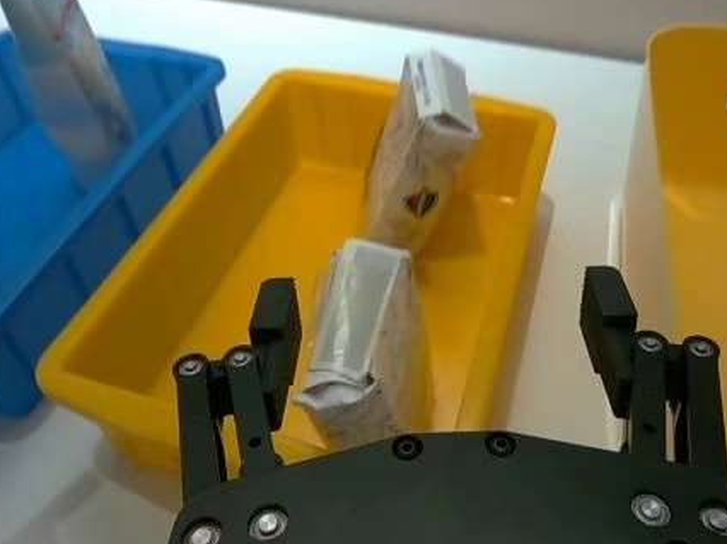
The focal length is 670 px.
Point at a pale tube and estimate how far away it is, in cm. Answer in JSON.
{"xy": [55, 33], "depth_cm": 34.9}
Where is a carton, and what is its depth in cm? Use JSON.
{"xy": [418, 154], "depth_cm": 34.2}
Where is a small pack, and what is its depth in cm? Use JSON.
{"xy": [364, 341], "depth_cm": 20.2}
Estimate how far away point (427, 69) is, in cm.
35.9
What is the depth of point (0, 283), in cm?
39.3
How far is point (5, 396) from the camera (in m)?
0.315
